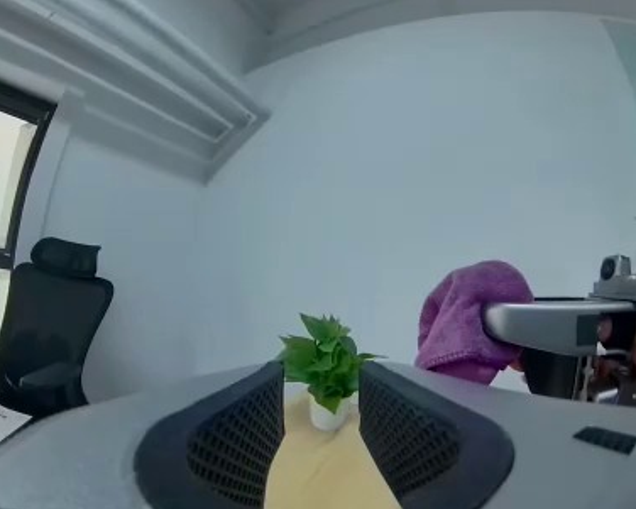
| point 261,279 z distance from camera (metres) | 1.355 |
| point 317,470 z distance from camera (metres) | 0.417 |
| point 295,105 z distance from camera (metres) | 1.394 |
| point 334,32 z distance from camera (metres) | 1.501 |
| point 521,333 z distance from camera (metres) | 0.127 |
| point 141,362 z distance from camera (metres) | 1.377 |
